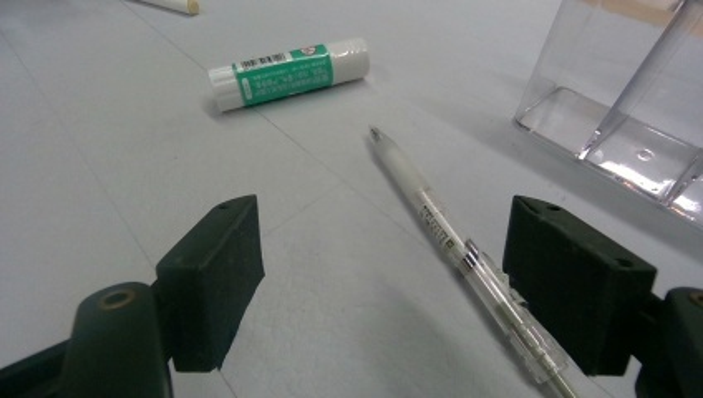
[INFO] the point at (493, 289) vs the green-and-white glue stick farther: The green-and-white glue stick
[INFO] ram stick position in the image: Can't see any ram stick
